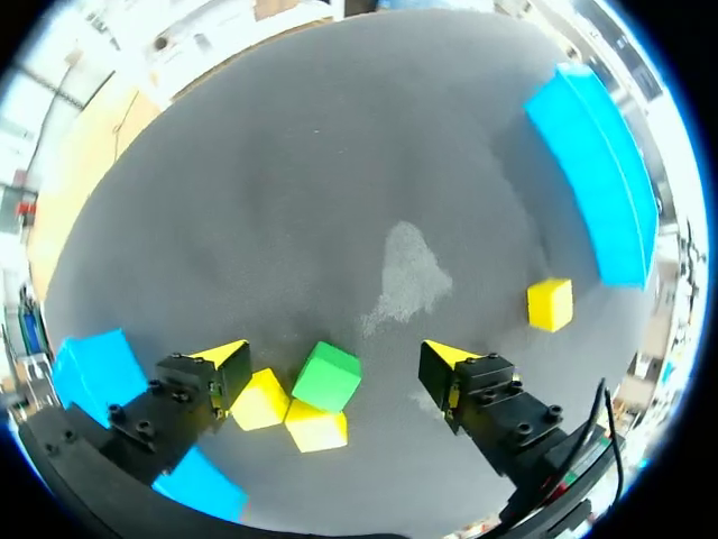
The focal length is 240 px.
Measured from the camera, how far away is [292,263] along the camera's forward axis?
146 mm

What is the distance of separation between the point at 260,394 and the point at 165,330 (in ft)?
0.335

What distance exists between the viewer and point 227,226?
5.79 inches

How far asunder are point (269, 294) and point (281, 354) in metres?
0.041

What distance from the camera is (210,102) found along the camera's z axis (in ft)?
0.486

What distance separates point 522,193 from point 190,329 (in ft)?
0.917

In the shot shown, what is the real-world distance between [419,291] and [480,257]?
5.2cm

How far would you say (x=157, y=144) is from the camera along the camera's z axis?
0.148 metres

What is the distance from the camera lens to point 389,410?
0.473ft

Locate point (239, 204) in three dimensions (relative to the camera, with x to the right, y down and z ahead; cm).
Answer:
(-7.2, -3.9, 14.7)

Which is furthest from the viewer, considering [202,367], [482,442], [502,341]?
[502,341]

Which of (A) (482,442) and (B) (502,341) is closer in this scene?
(A) (482,442)

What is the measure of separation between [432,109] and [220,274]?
199mm

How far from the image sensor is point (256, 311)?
146mm

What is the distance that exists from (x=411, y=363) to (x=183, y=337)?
16.9 cm

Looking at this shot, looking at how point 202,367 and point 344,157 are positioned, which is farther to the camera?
point 344,157

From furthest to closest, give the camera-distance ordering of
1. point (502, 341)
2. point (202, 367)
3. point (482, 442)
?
point (502, 341)
point (202, 367)
point (482, 442)

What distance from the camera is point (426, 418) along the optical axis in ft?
0.471

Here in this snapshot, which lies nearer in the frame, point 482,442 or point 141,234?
point 482,442

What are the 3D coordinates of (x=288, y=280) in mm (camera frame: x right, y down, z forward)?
(-35, 11, 146)

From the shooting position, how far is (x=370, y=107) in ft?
0.483

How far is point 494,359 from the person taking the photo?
0.072m

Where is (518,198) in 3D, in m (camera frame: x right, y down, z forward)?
(0.137, -0.051, 0.146)
